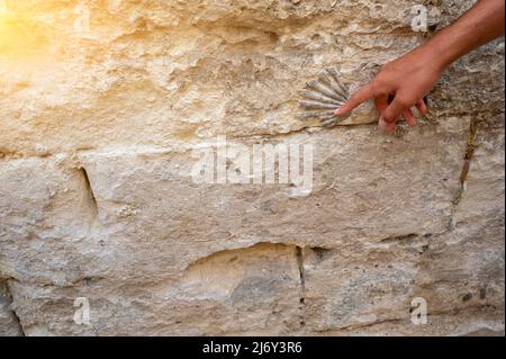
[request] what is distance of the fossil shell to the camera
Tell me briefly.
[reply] Looks like 104 centimeters.
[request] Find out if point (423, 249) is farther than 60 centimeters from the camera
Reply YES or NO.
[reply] YES
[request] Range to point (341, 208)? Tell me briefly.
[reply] Roughly 112 centimeters from the viewpoint.
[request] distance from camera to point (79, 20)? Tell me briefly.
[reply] 97 centimeters or so.
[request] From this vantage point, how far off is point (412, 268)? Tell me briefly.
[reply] 120 centimeters from the camera.
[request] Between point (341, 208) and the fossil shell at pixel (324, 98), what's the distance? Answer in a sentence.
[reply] It comes to 19 centimeters.
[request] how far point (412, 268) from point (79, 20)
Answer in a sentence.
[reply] They're about 68 centimeters apart.
